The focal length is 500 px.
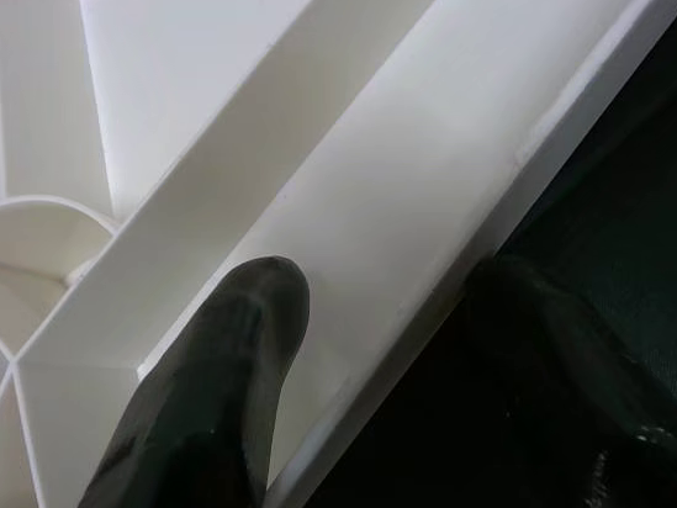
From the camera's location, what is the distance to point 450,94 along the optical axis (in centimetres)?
13.2

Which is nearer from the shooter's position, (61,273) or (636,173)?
(636,173)

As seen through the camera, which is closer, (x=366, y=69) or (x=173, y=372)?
(x=173, y=372)

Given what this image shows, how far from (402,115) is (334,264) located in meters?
0.047

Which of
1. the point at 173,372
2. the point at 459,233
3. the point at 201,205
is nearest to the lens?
the point at 173,372

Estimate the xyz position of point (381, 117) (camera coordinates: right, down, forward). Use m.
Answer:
(0.012, -0.038, 0.139)

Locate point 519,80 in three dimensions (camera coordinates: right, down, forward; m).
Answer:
(0.044, -0.042, 0.119)

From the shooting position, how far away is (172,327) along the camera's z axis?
0.127 metres

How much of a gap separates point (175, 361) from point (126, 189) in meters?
0.114

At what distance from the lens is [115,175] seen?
168 millimetres

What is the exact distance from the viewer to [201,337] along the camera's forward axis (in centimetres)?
6.6

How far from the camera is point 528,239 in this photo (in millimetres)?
107

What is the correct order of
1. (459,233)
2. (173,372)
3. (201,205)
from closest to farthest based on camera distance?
1. (173,372)
2. (459,233)
3. (201,205)

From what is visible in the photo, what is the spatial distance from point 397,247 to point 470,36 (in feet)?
0.214

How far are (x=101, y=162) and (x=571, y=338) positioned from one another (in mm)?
160

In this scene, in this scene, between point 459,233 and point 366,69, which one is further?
point 366,69

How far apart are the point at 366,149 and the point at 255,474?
9.2cm

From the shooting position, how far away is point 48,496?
0.090m

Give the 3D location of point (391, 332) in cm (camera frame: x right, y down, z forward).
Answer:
(0.9, 1.3, 8.5)

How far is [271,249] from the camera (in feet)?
0.420

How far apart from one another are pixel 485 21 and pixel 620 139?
5.3 centimetres

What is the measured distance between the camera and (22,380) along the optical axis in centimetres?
11.0

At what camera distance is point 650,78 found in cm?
10.5
